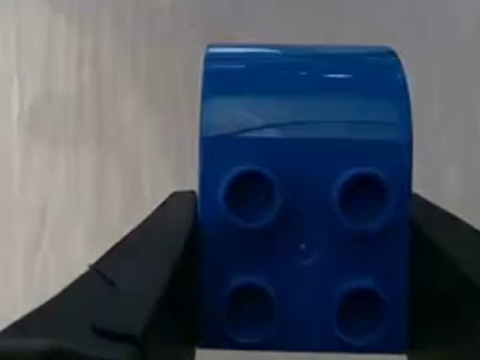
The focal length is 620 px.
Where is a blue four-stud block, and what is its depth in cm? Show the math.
Pixel: (305, 104)
Endpoints: (305, 46), (305, 349)
Size in pixels = 349 - 46 = 303 px
Actual size: about 4.3 cm
Depth = focal length * actual size / size in pixels = 620 * 4.3 / 303 = 8.8 cm
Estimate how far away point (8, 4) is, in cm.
22.8
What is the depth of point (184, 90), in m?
0.230
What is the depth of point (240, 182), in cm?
8.7
